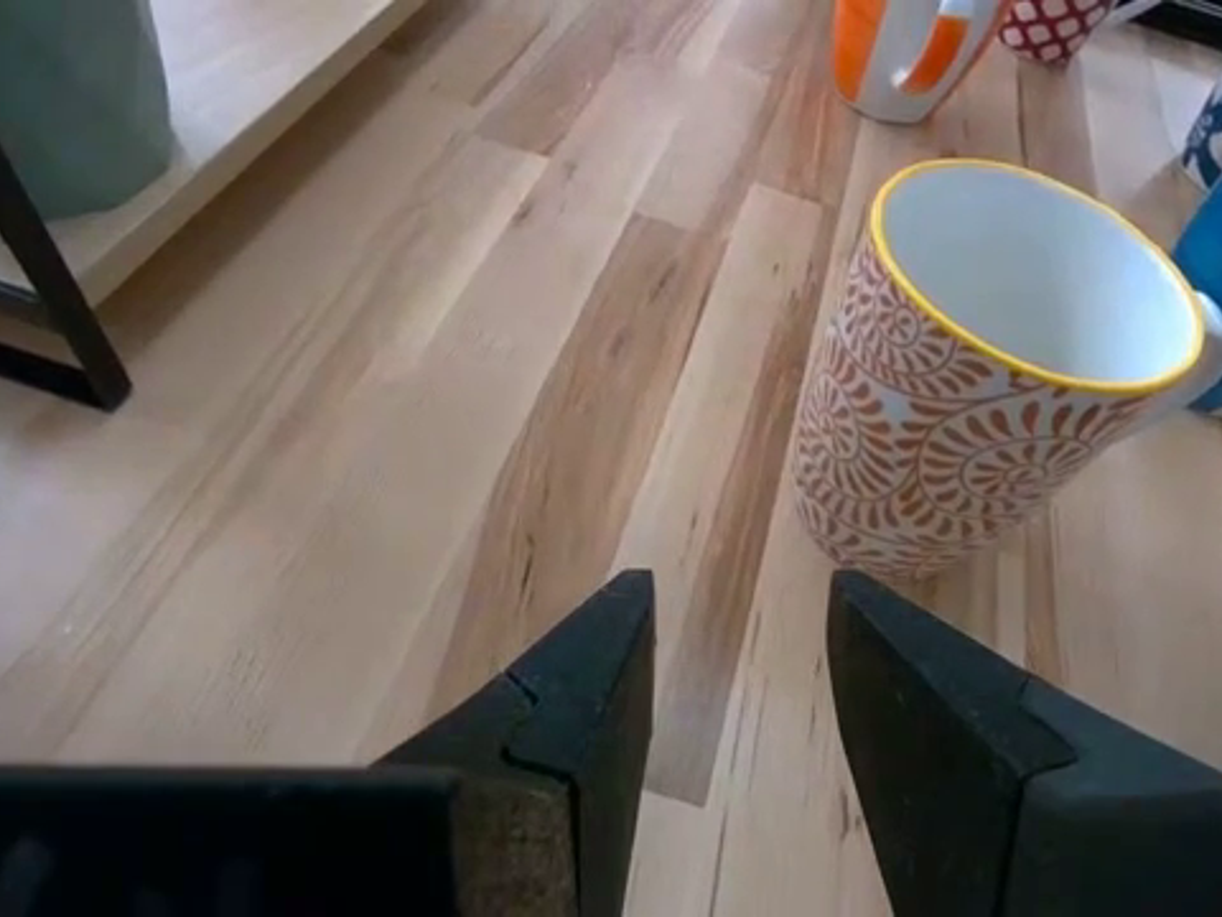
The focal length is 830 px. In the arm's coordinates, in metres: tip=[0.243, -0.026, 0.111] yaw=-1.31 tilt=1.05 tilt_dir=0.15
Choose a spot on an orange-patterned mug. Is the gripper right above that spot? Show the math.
Orange-patterned mug: pixel (1024, 334)
Going straight down, the gripper lands at: (628, 859)
Error right in the image ≈ 0.106 m
Error up in the image ≈ 0.134 m
Image right, in the arm's axes = (cos(yaw), sin(yaw)) = (cos(-1.31), sin(-1.31)) = (0.258, -0.966)
Image up, in the arm's axes = (-sin(yaw), cos(yaw)) = (0.966, 0.258)
Move = error right × image right + error up × image up = 0.106 × (0.258, -0.966) + 0.134 × (0.966, 0.258) = (0.157, -0.068) m
Goal = tip + move = (0.243, -0.026) + (0.157, -0.068) = (0.400, -0.094) m
Distance to move = √(0.157² + (-0.068)²) = 0.171 m
Lined up (within 0.02 m)? 0.171 ≥ 0.02, so no
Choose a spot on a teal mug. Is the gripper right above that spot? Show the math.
Teal mug: pixel (57, 59)
Going straight down, the gripper lands at: (628, 859)
Error right in the image ≈ -0.163 m
Error up in the image ≈ 0.155 m
Image right, in the arm's axes = (cos(yaw), sin(yaw)) = (cos(-1.31), sin(-1.31)) = (0.258, -0.966)
Image up, in the arm's axes = (-sin(yaw), cos(yaw)) = (0.966, 0.258)
Move = error right × image right + error up × image up = -0.163 × (0.258, -0.966) + 0.155 × (0.966, 0.258) = (0.108, 0.197) m
Goal = tip + move = (0.243, -0.026) + (0.108, 0.197) = (0.351, 0.171) m
Distance to move = √(0.108² + 0.197²) = 0.225 m
Lined up (within 0.02 m)? 0.225 ≥ 0.02, so no
